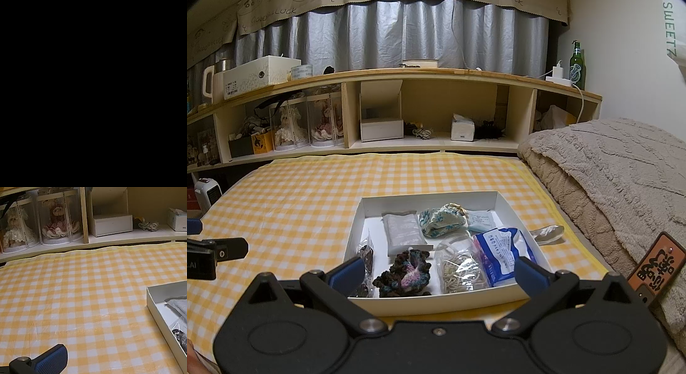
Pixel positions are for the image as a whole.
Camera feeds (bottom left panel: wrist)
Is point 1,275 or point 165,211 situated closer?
point 1,275

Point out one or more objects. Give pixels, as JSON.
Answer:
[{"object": "box", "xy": [157, 307]}]

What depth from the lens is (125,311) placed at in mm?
478

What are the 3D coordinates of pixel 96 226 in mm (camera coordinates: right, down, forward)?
(7, -229, 855)

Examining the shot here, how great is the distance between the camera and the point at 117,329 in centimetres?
43.2

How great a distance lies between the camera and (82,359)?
369 millimetres

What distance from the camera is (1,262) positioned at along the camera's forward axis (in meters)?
0.82

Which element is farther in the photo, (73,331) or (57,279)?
(57,279)

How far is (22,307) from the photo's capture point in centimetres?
51.7

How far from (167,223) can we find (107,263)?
1.716 ft

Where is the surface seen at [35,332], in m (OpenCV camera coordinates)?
(-0.134, 0.113, 0.438)

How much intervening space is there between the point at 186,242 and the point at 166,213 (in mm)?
252

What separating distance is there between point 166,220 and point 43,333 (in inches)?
34.20

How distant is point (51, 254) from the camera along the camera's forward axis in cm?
79.5

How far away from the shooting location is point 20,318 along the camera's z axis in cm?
47.9

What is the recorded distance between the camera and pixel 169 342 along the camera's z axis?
1.176ft

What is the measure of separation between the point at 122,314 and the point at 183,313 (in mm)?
143

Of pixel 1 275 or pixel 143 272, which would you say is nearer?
pixel 143 272
